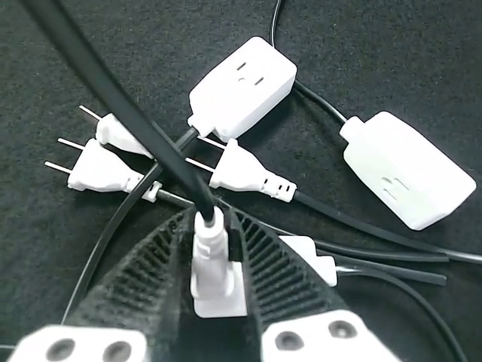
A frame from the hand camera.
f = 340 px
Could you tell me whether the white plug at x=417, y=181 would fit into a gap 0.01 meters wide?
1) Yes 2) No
2)

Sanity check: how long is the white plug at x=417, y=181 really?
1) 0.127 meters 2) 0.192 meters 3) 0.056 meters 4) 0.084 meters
3)

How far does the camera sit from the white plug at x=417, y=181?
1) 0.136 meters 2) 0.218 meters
1)

